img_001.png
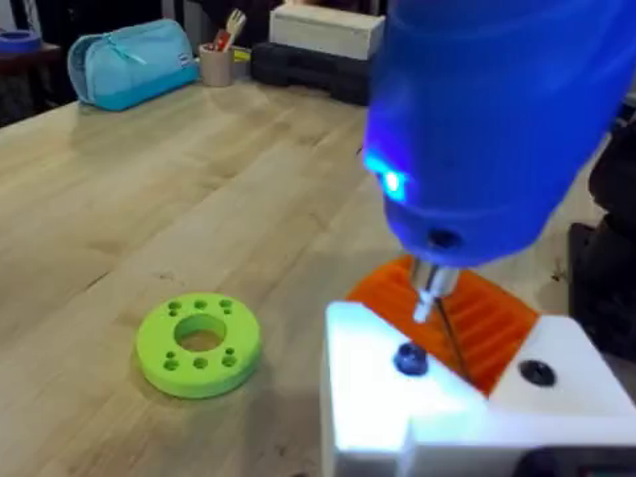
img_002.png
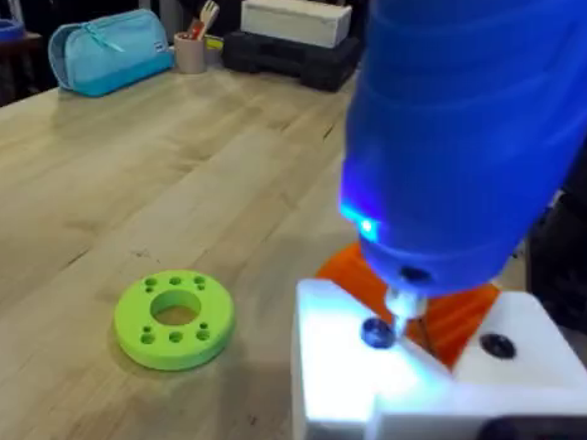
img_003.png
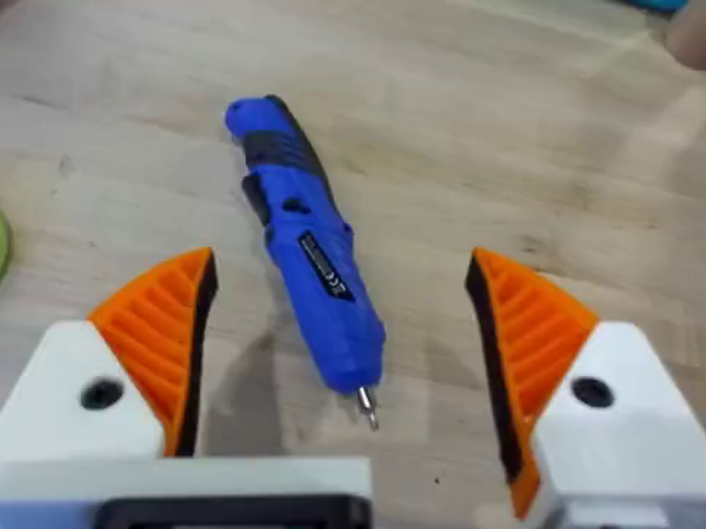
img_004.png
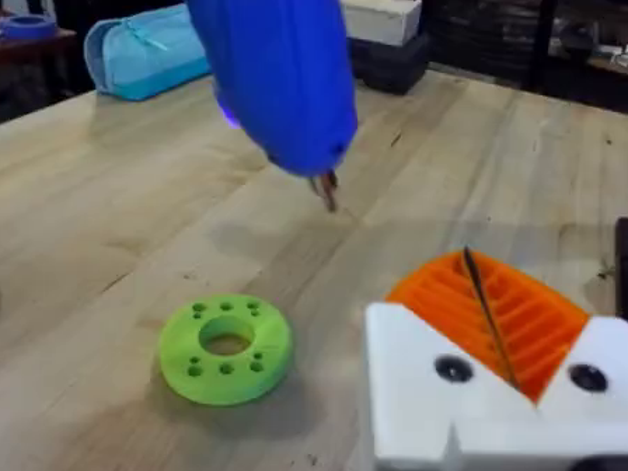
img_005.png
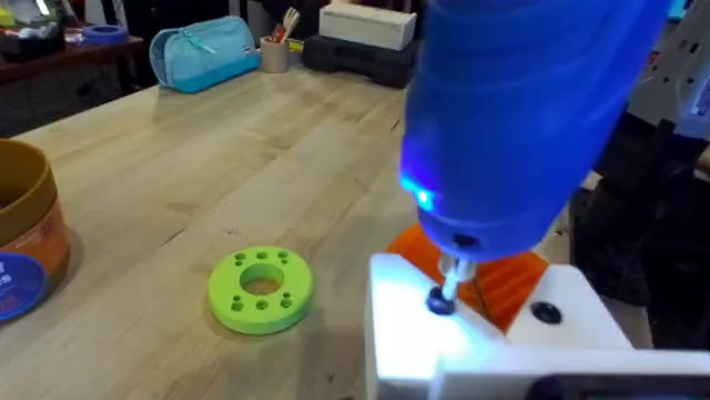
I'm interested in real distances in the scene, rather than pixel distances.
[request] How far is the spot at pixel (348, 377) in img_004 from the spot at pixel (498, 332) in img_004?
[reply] 23.9 cm.
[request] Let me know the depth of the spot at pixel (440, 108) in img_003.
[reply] 26.8 cm.
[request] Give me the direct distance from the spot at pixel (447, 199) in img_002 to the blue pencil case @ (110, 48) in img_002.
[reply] 73.2 cm.
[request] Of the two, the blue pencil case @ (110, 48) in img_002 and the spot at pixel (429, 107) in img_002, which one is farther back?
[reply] The blue pencil case @ (110, 48) in img_002.
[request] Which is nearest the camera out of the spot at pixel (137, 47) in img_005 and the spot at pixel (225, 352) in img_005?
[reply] The spot at pixel (225, 352) in img_005.
